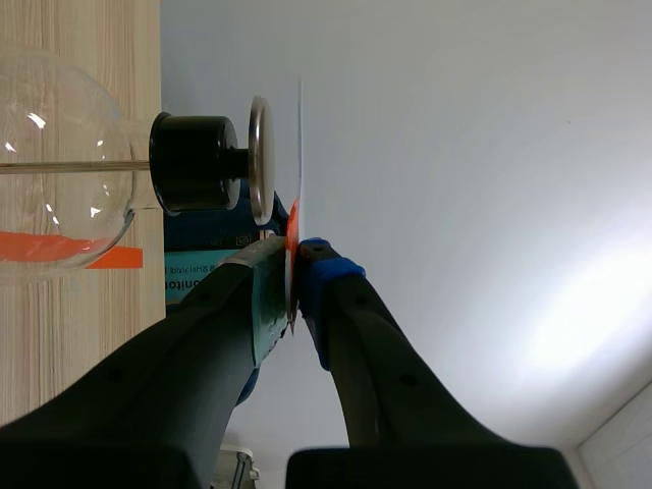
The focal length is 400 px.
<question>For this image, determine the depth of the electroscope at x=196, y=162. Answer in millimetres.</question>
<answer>136</answer>
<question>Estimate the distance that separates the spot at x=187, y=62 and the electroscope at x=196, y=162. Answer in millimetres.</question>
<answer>754</answer>
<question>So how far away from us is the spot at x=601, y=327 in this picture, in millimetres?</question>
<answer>1451</answer>
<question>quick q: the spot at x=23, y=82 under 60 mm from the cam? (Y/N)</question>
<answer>N</answer>
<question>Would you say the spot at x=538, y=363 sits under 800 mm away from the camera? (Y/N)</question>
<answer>N</answer>
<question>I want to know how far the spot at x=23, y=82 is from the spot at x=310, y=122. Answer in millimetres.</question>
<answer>772</answer>
